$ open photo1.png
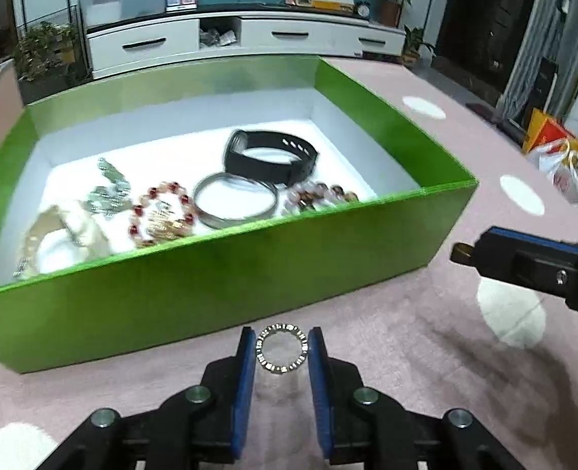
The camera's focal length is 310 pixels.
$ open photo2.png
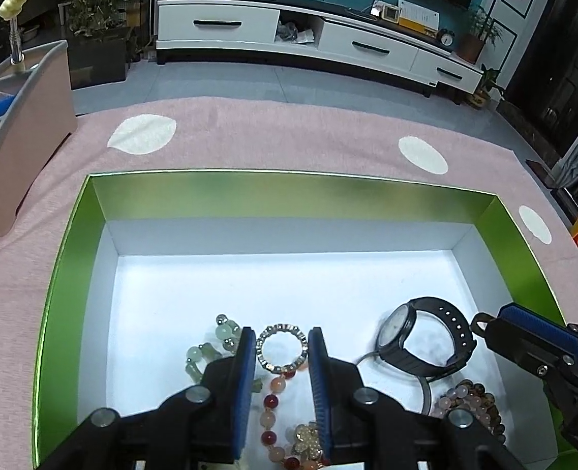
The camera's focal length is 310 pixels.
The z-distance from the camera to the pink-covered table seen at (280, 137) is 31.0 cm.
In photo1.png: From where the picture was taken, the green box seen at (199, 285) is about 11.8 cm away.
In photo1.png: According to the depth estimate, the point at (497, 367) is 15.2 cm from the camera.
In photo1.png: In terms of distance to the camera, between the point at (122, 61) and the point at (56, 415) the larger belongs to the point at (122, 61).
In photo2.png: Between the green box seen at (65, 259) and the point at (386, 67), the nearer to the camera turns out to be the green box seen at (65, 259).
